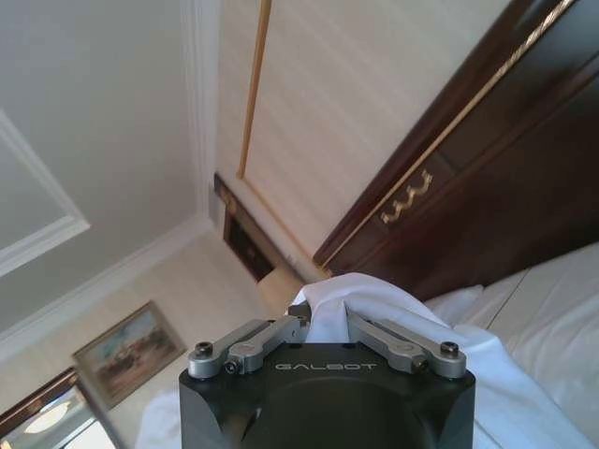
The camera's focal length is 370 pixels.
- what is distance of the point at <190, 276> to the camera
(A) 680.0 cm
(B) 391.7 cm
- (B) 391.7 cm
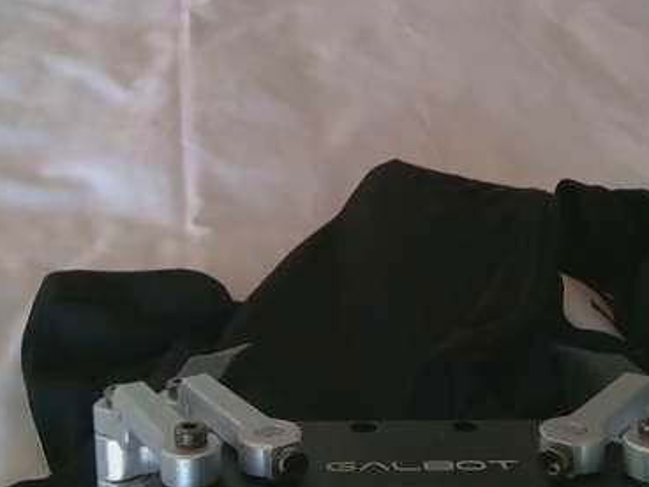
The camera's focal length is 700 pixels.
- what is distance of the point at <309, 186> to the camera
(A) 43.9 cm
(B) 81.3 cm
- (A) 43.9 cm
